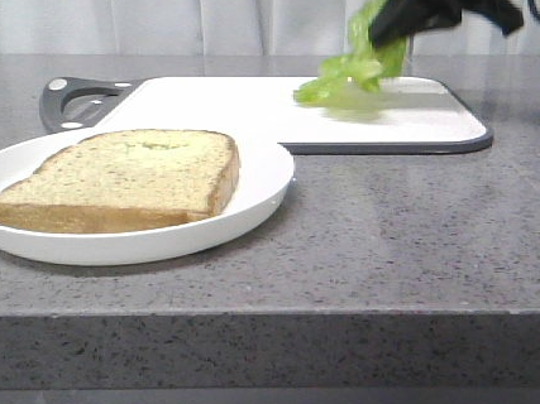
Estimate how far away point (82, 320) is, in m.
0.258
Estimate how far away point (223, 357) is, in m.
0.266
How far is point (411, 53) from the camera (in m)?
0.515
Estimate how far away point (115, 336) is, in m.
0.261
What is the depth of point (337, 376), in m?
0.270
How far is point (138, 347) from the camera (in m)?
0.264
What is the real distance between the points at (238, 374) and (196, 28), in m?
0.662
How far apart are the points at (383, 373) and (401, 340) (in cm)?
1.8
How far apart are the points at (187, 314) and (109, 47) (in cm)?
68.5
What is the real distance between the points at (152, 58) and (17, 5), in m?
0.192
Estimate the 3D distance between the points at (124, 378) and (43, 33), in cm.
71.5
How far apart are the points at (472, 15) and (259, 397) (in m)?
0.332
